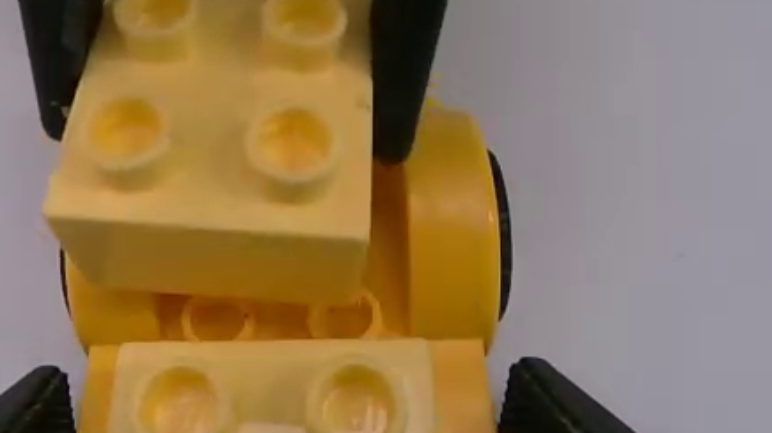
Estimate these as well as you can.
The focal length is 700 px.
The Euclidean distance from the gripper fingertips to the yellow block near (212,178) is 43 mm.
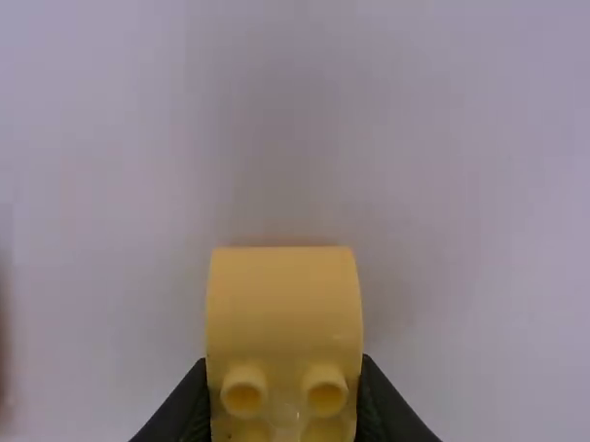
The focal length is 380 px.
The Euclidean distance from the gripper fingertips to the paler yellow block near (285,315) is 27 mm.
